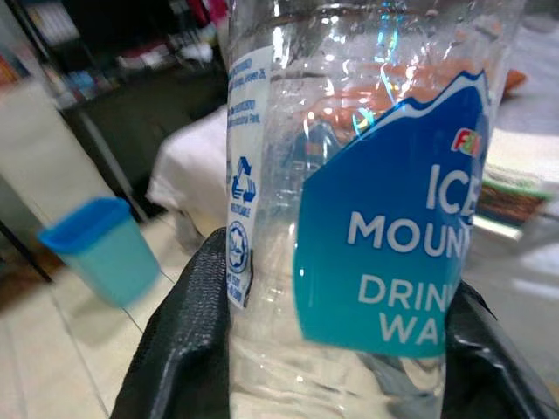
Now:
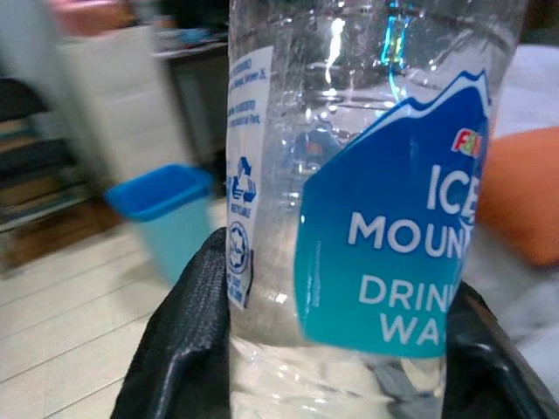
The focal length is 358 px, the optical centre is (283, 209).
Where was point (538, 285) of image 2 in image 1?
hidden
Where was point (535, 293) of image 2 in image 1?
hidden
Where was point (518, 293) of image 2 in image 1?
hidden
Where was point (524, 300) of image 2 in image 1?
hidden
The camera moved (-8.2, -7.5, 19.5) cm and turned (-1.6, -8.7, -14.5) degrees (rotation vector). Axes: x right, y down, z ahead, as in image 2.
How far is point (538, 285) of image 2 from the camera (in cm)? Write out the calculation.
In image 1: hidden, so can't triangulate
Depth by eye ≈ 42.4 cm
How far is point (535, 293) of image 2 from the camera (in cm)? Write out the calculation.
In image 1: hidden, so can't triangulate
Depth by eye ≈ 42.1 cm
